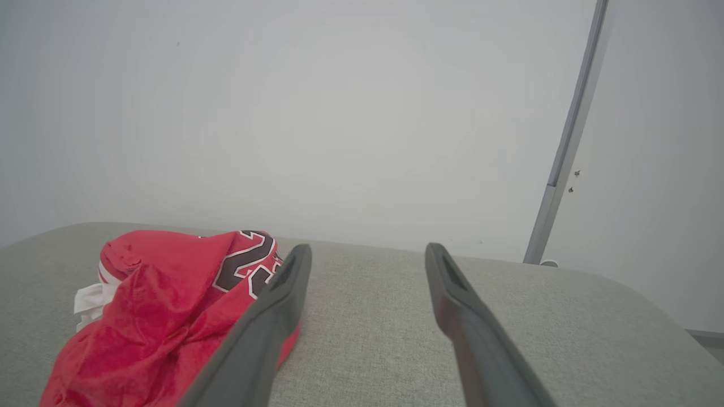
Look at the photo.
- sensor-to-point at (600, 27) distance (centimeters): 48.5
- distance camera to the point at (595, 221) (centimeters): 64.5
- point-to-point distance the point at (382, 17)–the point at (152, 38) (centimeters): 46.3
